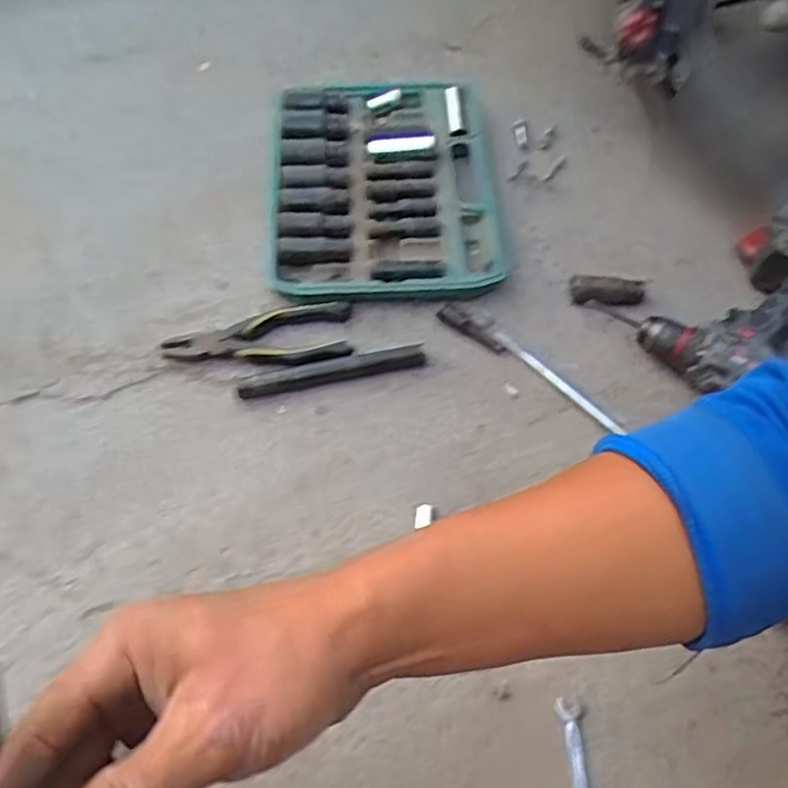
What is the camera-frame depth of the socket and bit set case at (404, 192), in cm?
75.3
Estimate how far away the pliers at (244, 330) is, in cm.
65.6
